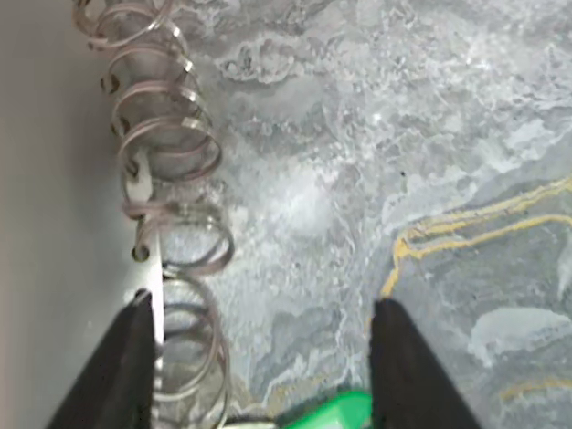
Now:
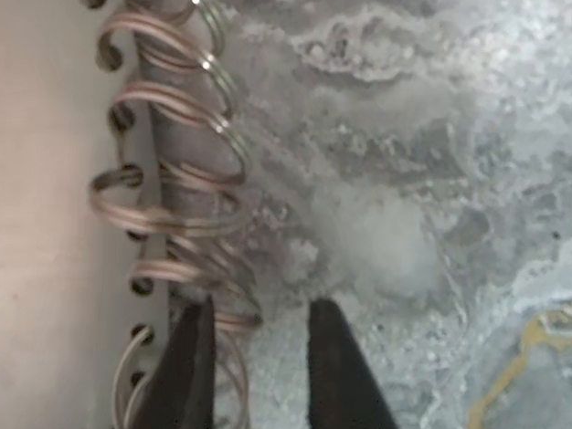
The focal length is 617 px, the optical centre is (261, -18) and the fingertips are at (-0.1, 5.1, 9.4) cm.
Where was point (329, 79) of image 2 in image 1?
[242, 86]
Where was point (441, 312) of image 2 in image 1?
[338, 245]
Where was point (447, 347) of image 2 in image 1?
[345, 271]
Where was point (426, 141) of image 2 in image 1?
[310, 119]
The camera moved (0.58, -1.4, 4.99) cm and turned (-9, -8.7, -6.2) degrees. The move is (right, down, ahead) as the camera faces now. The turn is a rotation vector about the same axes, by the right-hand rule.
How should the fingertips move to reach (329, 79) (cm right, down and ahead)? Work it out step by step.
Match in image 1: (242, 86)
Lens distortion: small
Without the rotation = (242, 86) rotated by (9, 8.7, 6.2) degrees = (330, -9)
Parallax in y = -9 - 79 = -88 px
Pixels from centre = -9 - (-18) = 9 px
Depth = (focal length · move down - pixels from centre · move ahead) / parallax = (617 · (-1.4) - 9 · 4.99) / (-88) = (-863.8 - 44.91) / (-88) = -908.71 / (-88) = 10.3 cm
Right of the camera = (x - centre x) · depth / focal length = (329 - 261) · 10.3 / 617 = 1.1 cm
Down from the camera = (y - centre y) · depth / focal length = (79 - (-18)) · 10.3 / 617 = 1.6 cm
Offset = (right, down, depth) - fingertips = (1.1, 1.6, 10.3) - (-0.1, 5.1, 9.4) = (1.2, -3.5, 0.9) cm
Between the fingers? no
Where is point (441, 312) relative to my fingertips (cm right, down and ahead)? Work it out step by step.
Match in image 1: (338, 245)
Lens distortion: small
Without the rotation = (338, 245) rotated by (9, 8.7, 6.2) degrees = (405, 154)
Parallax in y = 154 - 312 = -158 px
Pixels from centre = 154 - (-18) = 172 px
Depth = (focal length · move down - pixels from centre · move ahead) / parallax = (617 · (-1.4) - 172 · 4.99) / (-158) = (-863.8 - 858.28) / (-158) = -1722.08 / (-158) = 10.9 cm
Right of the camera ≈ 3.2 cm
Down from the camera ≈ 5.5 cm
Offset = (right, down, depth) - fingertips = (3.2, 5.5, 10.9) - (-0.1, 5.1, 9.4) = (3.3, 0.4, 1.5) cm
Between the fingers? maybe
